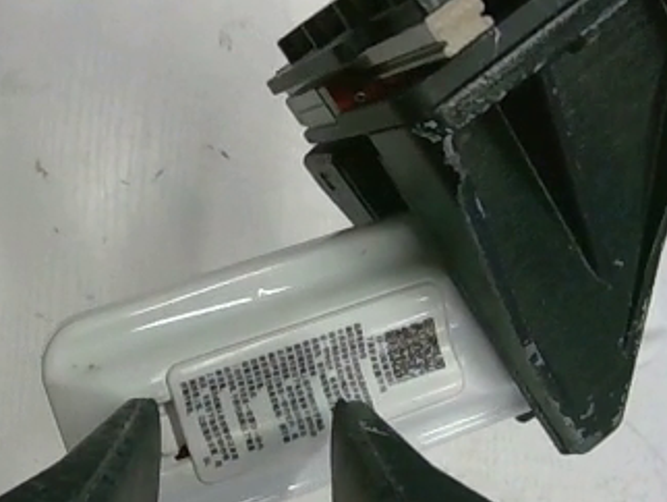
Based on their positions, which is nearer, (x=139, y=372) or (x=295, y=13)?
(x=139, y=372)

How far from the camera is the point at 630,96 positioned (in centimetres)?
15.8

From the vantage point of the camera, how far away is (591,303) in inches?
6.43

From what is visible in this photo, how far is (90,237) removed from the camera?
323 millimetres

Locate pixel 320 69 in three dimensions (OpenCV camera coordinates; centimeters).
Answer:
(-0.3, -3.3, 15.3)

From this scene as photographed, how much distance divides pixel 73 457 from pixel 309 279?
0.196 ft

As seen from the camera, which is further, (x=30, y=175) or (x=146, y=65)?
(x=146, y=65)

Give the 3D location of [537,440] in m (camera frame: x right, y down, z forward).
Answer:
(0.099, 0.093, 0.403)

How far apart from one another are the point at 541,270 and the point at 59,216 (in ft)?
0.720

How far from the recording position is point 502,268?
0.153m

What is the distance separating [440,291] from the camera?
0.158 metres

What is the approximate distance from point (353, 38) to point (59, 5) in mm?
240

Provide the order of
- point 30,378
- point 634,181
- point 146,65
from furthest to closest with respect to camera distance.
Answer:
point 146,65, point 30,378, point 634,181

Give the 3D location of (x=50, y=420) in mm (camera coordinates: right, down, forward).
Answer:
(-108, 64, 299)

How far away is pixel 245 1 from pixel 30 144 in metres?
0.124

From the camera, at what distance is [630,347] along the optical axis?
0.551 ft

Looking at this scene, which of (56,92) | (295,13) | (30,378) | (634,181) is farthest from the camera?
(295,13)

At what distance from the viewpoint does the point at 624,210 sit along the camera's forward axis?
161 millimetres

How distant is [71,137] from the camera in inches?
12.94

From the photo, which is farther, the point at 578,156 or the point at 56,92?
the point at 56,92

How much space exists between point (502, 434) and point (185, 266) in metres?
0.174

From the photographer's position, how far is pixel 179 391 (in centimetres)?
14.2
